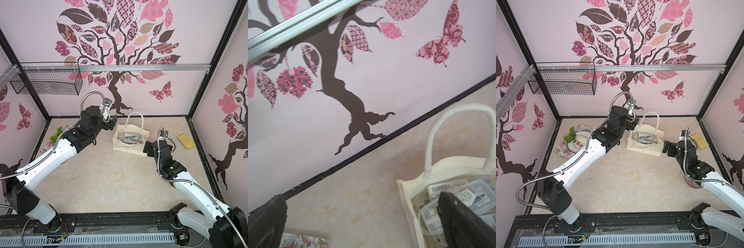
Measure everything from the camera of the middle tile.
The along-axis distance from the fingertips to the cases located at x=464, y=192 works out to 0.14 m.
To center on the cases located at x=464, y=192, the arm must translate right.
